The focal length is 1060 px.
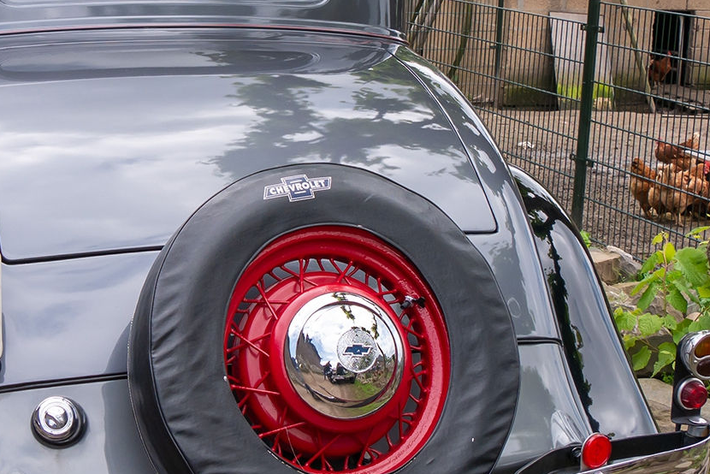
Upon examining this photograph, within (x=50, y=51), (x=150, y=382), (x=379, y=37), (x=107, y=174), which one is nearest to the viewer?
(x=150, y=382)

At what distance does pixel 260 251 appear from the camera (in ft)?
7.91

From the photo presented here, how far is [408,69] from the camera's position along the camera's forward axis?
3516mm

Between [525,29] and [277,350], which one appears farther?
[525,29]

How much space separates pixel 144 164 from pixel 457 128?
0.98m

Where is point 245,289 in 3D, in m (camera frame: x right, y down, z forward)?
(-0.25, 0.12, 2.44)

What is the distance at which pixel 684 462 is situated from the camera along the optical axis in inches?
106

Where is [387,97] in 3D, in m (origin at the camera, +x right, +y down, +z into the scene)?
(0.10, -0.43, 3.25)

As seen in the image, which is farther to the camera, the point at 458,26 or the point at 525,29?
the point at 525,29

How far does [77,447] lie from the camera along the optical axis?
2.34 metres

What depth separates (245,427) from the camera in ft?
7.45

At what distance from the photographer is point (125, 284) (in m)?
2.54

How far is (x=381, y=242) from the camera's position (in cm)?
255

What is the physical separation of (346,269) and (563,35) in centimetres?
1104

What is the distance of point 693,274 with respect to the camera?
4.46m

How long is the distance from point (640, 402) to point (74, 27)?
207 cm

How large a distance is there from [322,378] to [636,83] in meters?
10.5

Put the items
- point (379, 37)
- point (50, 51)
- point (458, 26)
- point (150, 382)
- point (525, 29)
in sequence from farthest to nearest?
1. point (525, 29)
2. point (458, 26)
3. point (379, 37)
4. point (50, 51)
5. point (150, 382)

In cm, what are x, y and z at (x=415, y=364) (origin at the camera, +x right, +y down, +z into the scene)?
(14, 31, 260)

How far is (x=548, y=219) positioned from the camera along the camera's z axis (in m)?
3.21

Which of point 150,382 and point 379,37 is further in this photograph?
point 379,37

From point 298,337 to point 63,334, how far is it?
57 centimetres

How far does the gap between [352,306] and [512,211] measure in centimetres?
83
